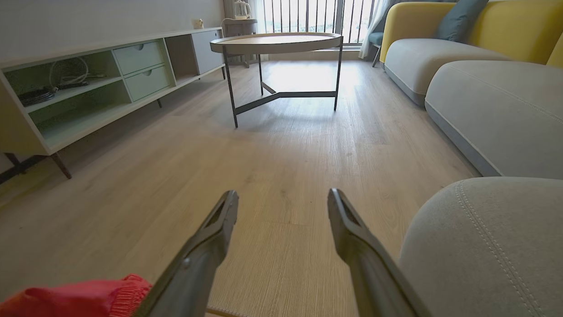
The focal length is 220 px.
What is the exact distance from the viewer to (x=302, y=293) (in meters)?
0.55

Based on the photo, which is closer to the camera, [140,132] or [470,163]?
[470,163]

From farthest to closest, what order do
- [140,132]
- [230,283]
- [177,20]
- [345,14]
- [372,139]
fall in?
[345,14]
[177,20]
[140,132]
[372,139]
[230,283]

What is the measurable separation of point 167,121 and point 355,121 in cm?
125.6

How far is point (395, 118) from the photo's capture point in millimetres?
1378

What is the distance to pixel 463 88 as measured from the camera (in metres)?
0.95

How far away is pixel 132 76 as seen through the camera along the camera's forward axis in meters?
1.31

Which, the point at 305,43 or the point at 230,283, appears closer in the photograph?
the point at 230,283

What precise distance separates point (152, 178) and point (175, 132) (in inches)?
19.09

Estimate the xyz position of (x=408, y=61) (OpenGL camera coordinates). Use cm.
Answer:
(91.2, 69.3, -158.9)

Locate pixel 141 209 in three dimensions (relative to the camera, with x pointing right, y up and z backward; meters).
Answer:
(-0.526, -0.194, -0.838)

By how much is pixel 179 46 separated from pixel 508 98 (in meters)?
2.08

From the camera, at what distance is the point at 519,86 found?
2.412 feet

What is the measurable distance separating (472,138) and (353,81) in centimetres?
141.2

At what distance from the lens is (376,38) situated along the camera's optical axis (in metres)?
2.58

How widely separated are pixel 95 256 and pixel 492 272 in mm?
937

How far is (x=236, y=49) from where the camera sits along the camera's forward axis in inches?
45.13

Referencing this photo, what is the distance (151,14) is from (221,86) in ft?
2.63

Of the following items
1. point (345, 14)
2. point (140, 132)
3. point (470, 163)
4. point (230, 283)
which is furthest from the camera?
point (345, 14)

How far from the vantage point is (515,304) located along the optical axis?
0.20m

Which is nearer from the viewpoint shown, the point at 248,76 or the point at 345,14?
the point at 248,76

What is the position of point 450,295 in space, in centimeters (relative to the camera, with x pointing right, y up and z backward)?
(21.6, -17.5, -27.9)

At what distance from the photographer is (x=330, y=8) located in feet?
9.80
